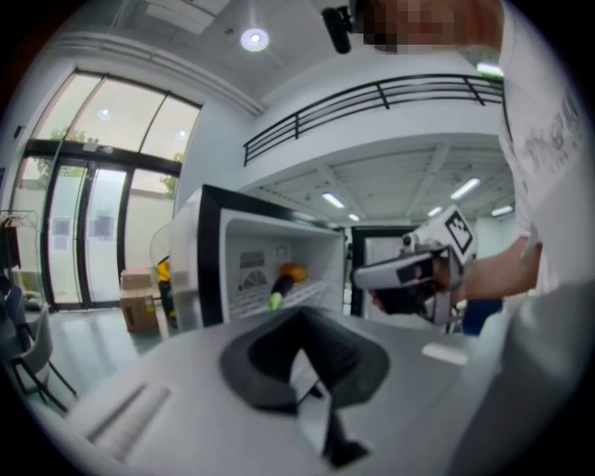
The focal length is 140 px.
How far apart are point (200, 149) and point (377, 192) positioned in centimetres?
435.1

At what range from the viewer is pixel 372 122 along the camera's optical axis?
4.326 ft

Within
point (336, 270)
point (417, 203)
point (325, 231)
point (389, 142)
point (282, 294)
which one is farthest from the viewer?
point (417, 203)

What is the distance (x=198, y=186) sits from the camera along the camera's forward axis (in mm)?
2336

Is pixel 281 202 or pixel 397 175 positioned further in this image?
pixel 281 202

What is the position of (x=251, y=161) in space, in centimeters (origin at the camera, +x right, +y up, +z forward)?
(-112.1, 183.8, 299.8)

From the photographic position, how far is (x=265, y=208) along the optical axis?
0.593ft

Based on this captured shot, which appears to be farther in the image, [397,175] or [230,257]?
[397,175]

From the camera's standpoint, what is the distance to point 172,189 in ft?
6.949

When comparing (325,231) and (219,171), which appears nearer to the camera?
(325,231)

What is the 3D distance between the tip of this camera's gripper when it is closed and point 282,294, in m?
0.198

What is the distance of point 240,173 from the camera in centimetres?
296.2

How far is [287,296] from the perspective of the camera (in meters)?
0.317

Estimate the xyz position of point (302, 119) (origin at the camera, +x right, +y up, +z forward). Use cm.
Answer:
(7.5, 223.0, 215.8)

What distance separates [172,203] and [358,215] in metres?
5.665

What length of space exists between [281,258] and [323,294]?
0.636ft

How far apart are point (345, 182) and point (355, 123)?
5.341 feet

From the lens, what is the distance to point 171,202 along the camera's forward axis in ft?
6.973

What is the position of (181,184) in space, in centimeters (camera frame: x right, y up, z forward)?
(-219.5, 101.4, 208.9)

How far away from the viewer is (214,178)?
258.7cm

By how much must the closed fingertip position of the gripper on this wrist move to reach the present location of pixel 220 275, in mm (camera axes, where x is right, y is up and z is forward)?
(-87, 15, 20)

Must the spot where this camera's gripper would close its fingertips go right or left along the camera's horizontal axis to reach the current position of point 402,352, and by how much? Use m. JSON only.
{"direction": "right", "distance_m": 0.033}

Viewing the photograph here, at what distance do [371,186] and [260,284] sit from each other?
3.558m

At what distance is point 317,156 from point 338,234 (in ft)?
5.776

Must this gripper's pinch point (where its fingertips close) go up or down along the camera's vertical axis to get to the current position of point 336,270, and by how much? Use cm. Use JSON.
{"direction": "down", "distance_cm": 4.9}

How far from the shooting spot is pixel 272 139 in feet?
8.212

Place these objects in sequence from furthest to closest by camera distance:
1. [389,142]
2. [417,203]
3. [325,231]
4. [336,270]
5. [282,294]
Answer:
[417,203], [389,142], [336,270], [325,231], [282,294]
